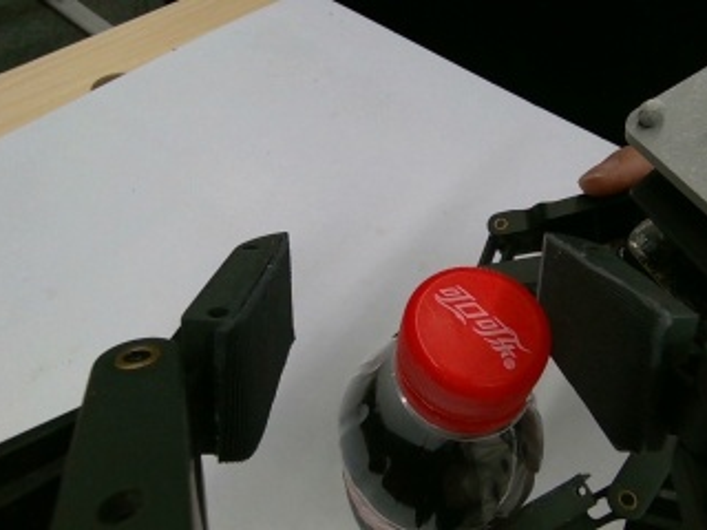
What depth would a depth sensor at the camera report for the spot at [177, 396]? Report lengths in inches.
2.6 in.

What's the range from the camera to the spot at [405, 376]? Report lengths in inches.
3.9 in.

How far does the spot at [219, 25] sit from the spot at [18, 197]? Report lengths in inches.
10.3 in.

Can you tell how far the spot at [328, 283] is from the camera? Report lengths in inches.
13.0 in.

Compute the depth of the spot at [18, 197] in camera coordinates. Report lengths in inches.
13.2 in.

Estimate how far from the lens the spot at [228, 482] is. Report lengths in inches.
10.1 in.

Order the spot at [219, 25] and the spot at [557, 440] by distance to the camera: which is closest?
The spot at [557, 440].

